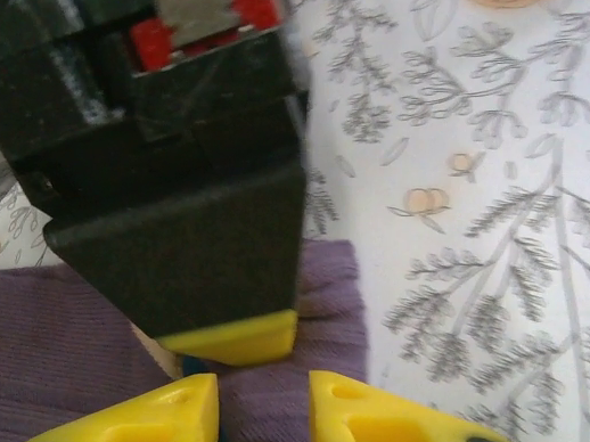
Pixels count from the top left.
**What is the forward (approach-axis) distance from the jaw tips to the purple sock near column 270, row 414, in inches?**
0.7

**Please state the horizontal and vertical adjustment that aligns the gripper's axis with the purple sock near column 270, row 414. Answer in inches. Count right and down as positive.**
[0.1, 1.0]

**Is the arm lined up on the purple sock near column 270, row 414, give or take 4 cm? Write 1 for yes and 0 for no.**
1

